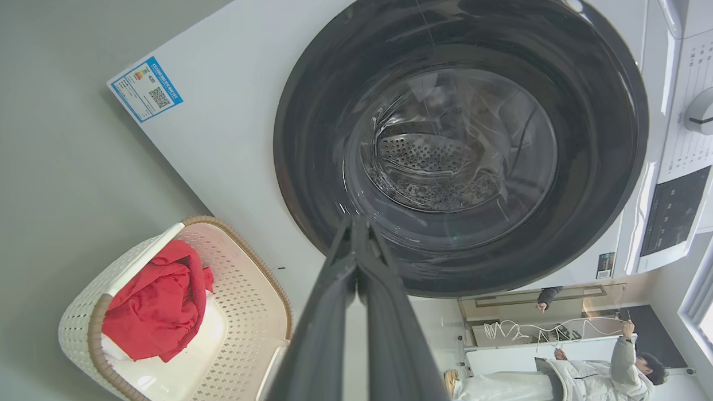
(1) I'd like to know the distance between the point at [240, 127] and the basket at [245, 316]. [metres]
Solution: A string stretched from the point at [240, 127] to the basket at [245, 316] would measure 0.354 metres.
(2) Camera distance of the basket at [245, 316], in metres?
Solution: The distance between the lens and the basket at [245, 316] is 0.527 metres.
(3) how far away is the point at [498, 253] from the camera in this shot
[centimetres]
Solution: In this image, the depth of the point at [498, 253] is roughly 46.1 centimetres.
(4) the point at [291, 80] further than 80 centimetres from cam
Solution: no
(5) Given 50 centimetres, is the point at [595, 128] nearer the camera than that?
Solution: yes
